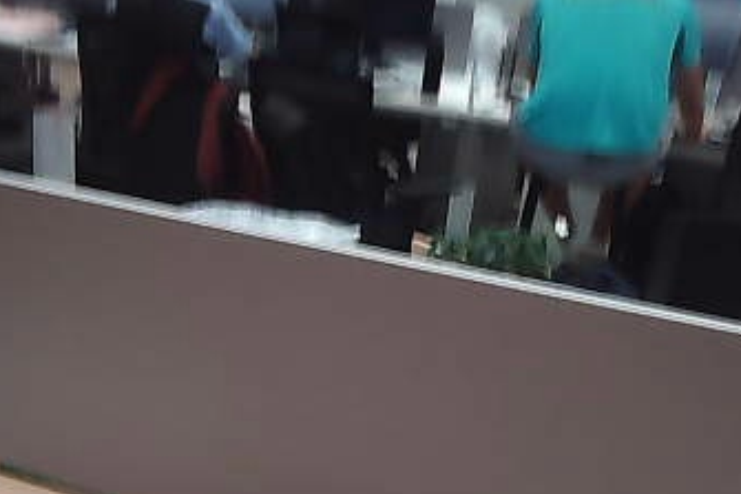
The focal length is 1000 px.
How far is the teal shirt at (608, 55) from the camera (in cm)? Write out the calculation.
Real size ~ 41.4 cm
Endpoints: (537, 45), (679, 66)
Size in pixels = sqrt((679 - 537)**2 + (66 - 45)**2) = 144 px
Distance from the camera = focal length * real size / size in pixels = 1000 * 41.4 / 144 = 287.5 cm
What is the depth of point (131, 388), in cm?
102.0
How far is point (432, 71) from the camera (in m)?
3.784
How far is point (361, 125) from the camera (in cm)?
296.6
